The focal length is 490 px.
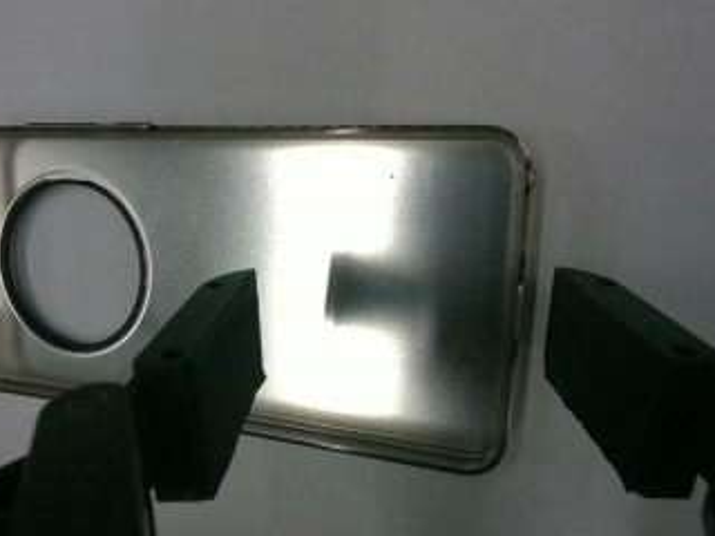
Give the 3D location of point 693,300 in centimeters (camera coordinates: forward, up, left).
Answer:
(10.4, -0.7, -7.3)

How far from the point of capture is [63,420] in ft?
0.202

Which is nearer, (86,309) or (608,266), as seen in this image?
(608,266)

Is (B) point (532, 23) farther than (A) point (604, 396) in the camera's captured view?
Yes

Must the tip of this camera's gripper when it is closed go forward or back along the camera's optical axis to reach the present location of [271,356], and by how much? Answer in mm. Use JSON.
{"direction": "forward", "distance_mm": 23}

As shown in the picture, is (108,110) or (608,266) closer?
(608,266)

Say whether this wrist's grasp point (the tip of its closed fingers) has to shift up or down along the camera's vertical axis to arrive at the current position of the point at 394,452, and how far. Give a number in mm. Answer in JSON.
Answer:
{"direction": "down", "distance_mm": 40}

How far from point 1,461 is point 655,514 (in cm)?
20.7

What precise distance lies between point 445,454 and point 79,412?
0.288ft

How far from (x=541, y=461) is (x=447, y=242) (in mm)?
58

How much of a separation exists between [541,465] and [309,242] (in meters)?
0.081

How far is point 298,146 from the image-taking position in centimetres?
12.7

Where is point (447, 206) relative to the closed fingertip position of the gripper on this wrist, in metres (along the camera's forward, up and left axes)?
(0.003, 0.022, -0.010)

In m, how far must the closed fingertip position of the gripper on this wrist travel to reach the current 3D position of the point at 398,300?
0.010

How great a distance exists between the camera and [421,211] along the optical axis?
11.9cm

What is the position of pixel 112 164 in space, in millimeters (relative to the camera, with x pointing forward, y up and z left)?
(145, 31, 73)

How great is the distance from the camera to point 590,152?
106 millimetres

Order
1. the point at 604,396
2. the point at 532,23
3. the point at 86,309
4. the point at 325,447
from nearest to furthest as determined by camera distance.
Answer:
the point at 604,396, the point at 532,23, the point at 325,447, the point at 86,309

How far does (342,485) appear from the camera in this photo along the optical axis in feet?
0.439

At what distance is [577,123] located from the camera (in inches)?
4.19

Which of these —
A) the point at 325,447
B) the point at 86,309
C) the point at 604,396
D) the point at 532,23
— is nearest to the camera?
the point at 604,396

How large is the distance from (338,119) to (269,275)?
45mm

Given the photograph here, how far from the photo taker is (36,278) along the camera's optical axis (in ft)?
0.521

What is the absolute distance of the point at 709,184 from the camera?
0.100m

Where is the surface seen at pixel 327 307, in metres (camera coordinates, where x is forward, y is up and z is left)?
(0.129, -0.010, 0.008)

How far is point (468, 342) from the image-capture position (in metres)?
0.119

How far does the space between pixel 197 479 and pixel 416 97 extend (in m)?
0.093
